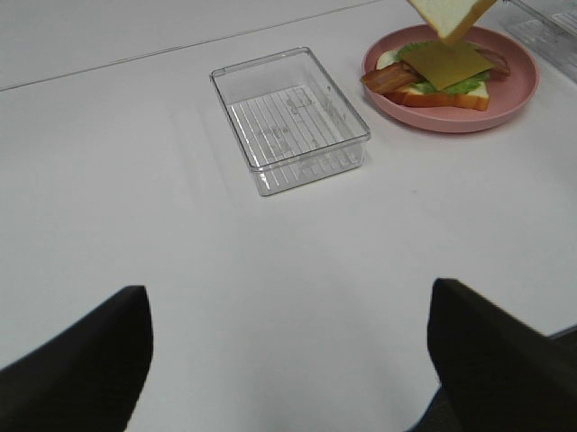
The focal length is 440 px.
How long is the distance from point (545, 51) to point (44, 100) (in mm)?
681

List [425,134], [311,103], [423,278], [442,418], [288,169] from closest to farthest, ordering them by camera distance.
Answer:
[442,418], [423,278], [288,169], [425,134], [311,103]

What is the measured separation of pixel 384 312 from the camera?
14.88 inches

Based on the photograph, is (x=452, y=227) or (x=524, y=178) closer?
(x=452, y=227)

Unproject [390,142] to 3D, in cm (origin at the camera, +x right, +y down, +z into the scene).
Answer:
(12.1, -6.3, 51.8)

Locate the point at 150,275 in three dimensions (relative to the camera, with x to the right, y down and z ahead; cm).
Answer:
(-12.8, 7.5, 41.9)

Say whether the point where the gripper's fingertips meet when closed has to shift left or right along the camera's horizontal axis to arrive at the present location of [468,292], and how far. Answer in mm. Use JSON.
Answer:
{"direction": "right", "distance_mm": 44}

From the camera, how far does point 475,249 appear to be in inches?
16.31

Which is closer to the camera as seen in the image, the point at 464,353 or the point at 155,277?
the point at 464,353

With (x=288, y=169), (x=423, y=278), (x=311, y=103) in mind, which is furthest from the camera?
(x=311, y=103)

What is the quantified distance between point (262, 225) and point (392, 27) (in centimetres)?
41.4

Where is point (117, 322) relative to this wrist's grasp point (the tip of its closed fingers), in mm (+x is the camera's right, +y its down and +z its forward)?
(-37, -4, -22)

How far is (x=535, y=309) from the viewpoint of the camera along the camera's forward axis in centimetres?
37.1

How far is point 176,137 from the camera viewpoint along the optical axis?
1.803ft

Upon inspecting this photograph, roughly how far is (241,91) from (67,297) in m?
0.321

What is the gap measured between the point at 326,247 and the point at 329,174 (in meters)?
0.096

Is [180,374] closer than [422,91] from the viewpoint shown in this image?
Yes

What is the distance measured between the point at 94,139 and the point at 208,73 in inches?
7.25

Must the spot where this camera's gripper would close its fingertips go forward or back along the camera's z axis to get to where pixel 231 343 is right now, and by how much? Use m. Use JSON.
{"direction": "forward", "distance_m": 0.248}

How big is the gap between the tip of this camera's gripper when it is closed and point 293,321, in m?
0.268

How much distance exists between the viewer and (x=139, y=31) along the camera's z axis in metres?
0.727

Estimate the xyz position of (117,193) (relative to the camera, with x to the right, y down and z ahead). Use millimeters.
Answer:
(-186, -3, 492)

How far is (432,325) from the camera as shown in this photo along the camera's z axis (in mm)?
118

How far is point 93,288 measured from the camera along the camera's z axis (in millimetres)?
414

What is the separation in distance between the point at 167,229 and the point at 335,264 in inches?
6.89

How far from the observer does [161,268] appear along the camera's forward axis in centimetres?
42.3

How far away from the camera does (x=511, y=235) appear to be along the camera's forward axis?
422 millimetres
